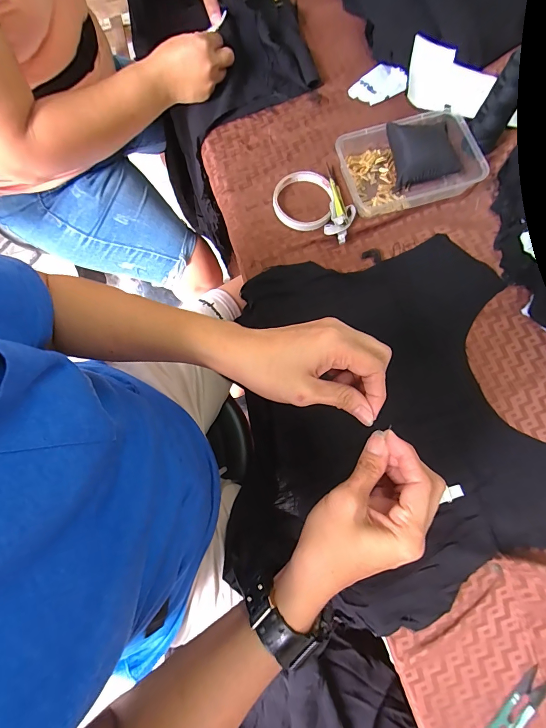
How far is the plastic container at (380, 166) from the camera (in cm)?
45.1
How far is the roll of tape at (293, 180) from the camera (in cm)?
45.2
